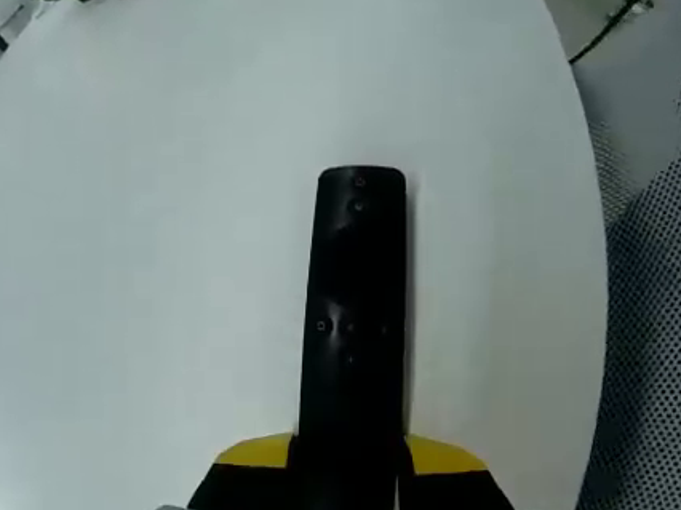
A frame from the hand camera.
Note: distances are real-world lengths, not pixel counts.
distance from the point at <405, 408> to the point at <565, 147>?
0.158 m
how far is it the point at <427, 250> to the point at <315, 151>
0.073 m
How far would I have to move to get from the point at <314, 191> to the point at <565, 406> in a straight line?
0.152 m
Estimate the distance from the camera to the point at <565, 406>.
0.113 m
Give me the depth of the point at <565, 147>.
0.150 m
